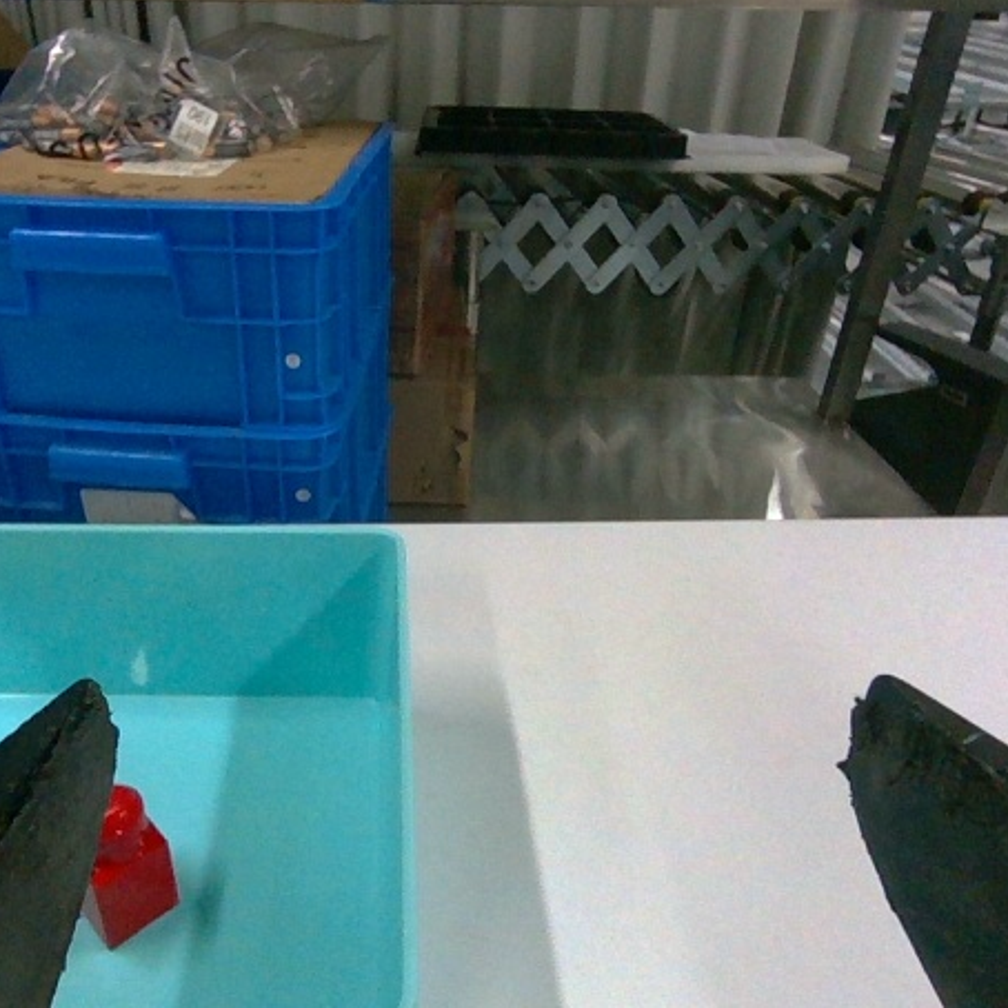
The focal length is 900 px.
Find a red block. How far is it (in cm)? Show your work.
Pixel: (134, 871)
Opposite edges: (122, 943), (150, 817)
Size in the image = √((150 − 122)² + (943 − 817)²) = 129 px
True size ≈ 5.0 cm
Depth = focal length × true size ÷ size in the image = 900 × 5.0 ÷ 129 = 34.9 cm
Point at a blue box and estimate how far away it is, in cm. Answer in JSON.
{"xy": [331, 607], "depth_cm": 43.8}
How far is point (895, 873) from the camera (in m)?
0.092
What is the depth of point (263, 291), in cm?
59.4
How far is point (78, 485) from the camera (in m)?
0.682
